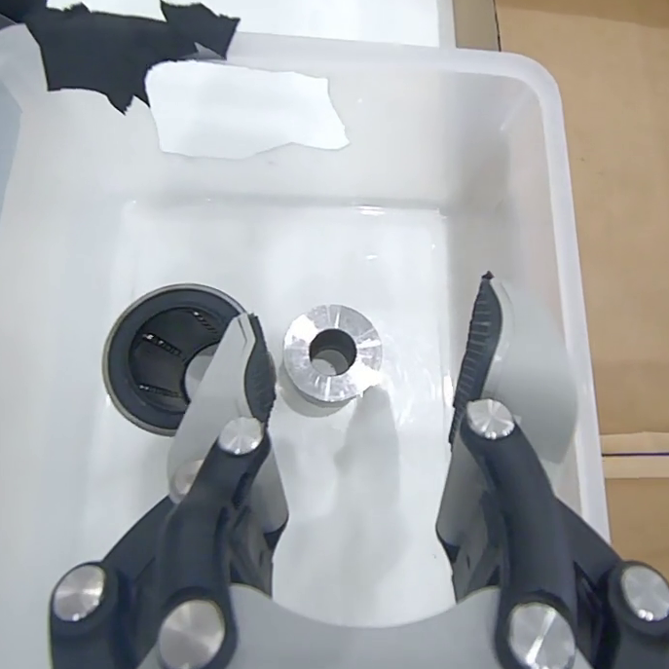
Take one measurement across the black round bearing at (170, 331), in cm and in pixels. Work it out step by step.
True span ≈ 4.8 cm
Endpoints: (123, 415), (196, 285)
Span in the image = √((196 − 123)² + (415 − 285)²) = 149 px
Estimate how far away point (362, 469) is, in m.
0.221
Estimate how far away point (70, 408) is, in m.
0.207
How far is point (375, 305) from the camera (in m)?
0.240
